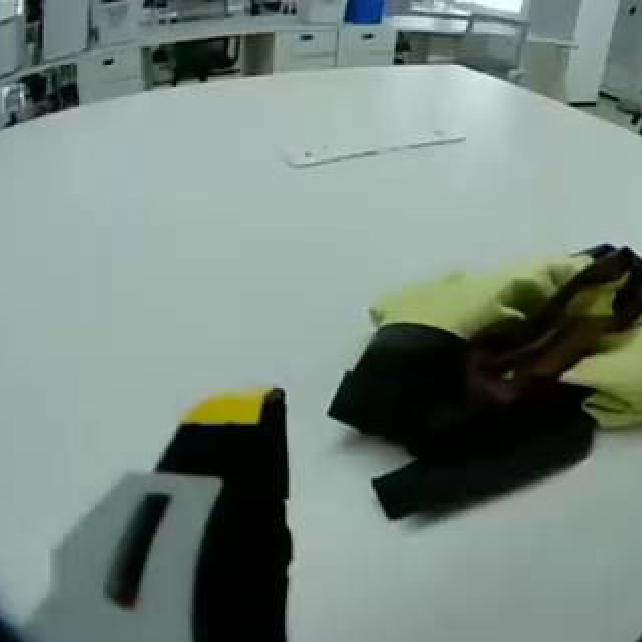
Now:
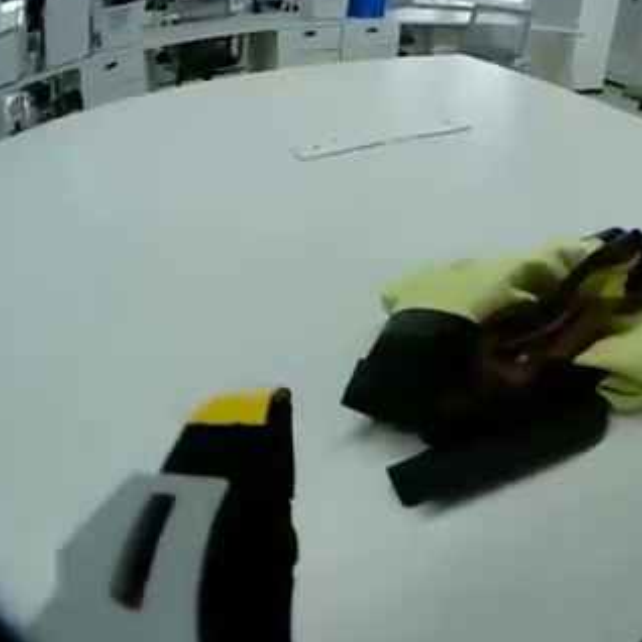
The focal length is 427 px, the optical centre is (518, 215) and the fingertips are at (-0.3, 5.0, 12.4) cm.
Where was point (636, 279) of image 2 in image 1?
[624, 297]
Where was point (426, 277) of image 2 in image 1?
[418, 290]
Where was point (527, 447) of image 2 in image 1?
[516, 462]
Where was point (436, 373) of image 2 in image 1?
[424, 387]
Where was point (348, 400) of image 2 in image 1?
[334, 412]
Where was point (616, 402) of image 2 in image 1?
[602, 419]
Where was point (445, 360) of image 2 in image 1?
[432, 374]
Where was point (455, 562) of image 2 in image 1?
[440, 573]
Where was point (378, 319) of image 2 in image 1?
[365, 332]
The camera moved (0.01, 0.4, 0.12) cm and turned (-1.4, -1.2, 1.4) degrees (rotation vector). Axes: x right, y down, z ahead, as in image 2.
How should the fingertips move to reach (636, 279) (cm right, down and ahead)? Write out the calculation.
Same point in image 1: (624, 297)
Lens distortion: small
Without the rotation = (624, 297) rotated by (1.4, 1.2, -1.4) degrees = (635, 284)
Parallax in y = 284 - 279 = 5 px, too small to triangulate
Depth by eye ~ 29.9 cm
Right of the camera ~ 8.6 cm
Down from the camera ~ 4.7 cm
Offset = (right, down, depth) - fingertips = (8.6, 4.7, 29.9) - (-0.3, 5.0, 12.4) = (8.9, -0.3, 17.5) cm
Would the fingertips close on that exact spot? no
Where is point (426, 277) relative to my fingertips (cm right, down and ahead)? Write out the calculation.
Same point in image 1: (418, 290)
Lens distortion: small
Without the rotation = (418, 290) rotated by (1.4, 1.2, -1.4) degrees = (429, 281)
Parallax in y = 281 - 277 = 4 px, too small to triangulate
Depth by eye ~ 28.6 cm
Right of the camera ~ -6.3 cm
Down from the camera ~ 4.3 cm
Offset = (right, down, depth) - fingertips = (-6.3, 4.3, 28.6) - (-0.3, 5.0, 12.4) = (-6.0, -0.7, 16.2) cm
Would the fingertips close on that exact spot? no
